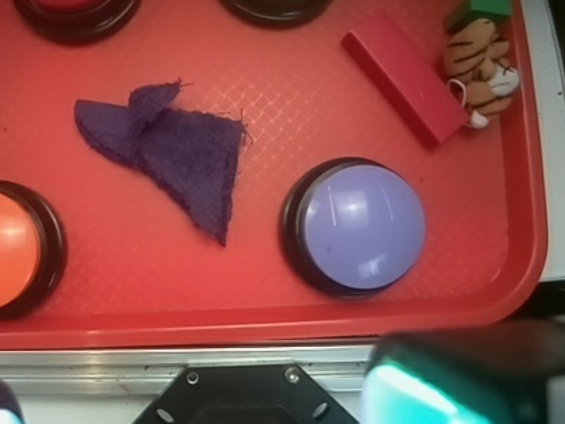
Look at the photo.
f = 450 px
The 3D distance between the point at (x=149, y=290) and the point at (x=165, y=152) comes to 0.086 m.
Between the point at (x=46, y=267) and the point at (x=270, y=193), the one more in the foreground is the point at (x=46, y=267).
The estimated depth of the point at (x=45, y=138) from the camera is 0.267 m.
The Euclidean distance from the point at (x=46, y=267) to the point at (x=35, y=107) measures 0.106 m.
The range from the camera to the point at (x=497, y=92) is 0.295 m.
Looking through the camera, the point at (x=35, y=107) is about 0.268 m away.
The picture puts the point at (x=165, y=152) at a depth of 0.263 m.
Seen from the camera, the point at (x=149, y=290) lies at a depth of 0.269 m.
